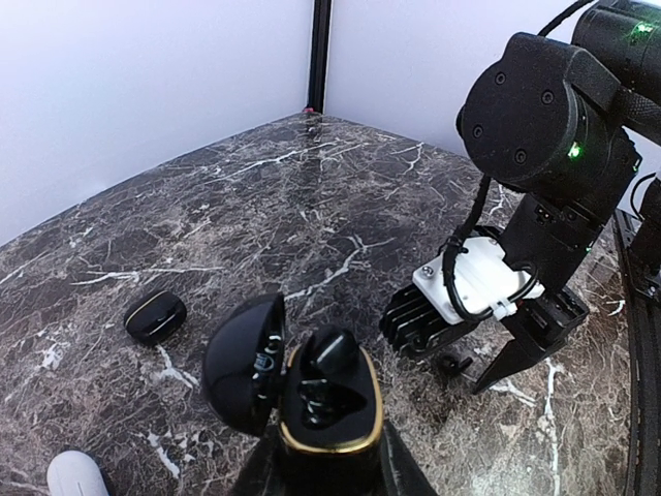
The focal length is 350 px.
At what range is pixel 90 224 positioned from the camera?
391 millimetres

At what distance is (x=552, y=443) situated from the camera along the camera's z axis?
206 millimetres

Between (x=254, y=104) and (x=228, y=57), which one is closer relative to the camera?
(x=228, y=57)

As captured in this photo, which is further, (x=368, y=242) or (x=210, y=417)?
(x=368, y=242)

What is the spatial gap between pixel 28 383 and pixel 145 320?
127 mm

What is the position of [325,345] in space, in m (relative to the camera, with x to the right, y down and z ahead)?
(0.001, 0.024, 0.087)

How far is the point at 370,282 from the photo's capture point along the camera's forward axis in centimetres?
34.4

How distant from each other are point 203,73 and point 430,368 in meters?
0.585

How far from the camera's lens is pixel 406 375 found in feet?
0.859

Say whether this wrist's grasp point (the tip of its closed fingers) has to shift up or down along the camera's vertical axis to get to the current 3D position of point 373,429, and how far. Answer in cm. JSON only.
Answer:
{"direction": "up", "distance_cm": 1.7}

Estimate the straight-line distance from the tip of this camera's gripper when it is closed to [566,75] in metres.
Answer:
0.152

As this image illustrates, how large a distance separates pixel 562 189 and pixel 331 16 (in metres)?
0.805

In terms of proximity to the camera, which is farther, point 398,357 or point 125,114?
point 125,114

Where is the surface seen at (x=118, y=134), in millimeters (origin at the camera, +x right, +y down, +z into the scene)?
(-319, -179, 473)

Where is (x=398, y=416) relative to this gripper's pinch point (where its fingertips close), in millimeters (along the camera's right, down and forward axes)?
(52, 66, 140)

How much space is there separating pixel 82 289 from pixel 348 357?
1.092 feet

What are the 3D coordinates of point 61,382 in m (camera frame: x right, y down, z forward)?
(-0.212, 0.108, 0.220)

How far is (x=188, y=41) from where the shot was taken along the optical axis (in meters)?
0.501

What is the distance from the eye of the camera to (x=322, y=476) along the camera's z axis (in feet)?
0.211

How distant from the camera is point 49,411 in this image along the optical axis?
7.78 inches

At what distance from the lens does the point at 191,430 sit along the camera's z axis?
212mm

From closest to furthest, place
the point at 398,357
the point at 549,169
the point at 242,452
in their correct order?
the point at 549,169 < the point at 242,452 < the point at 398,357

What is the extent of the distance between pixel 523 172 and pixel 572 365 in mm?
254

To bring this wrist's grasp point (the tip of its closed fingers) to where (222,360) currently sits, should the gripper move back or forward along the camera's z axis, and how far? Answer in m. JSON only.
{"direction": "back", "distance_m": 0.021}

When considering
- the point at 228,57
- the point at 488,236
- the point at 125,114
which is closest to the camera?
the point at 488,236

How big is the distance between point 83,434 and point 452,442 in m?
0.267

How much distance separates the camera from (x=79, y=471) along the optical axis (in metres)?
0.154
